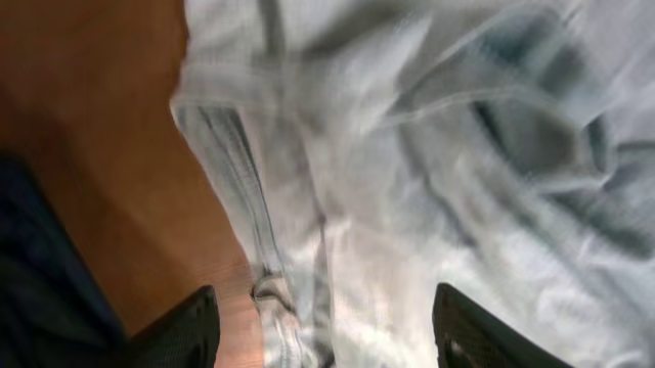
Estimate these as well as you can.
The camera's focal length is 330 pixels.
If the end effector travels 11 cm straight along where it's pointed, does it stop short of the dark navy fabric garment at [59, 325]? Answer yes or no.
No
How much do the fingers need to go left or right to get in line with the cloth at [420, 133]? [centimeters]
3.5 cm right
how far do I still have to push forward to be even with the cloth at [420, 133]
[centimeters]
About 4.9 cm
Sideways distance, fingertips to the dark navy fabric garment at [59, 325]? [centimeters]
14.1 cm left
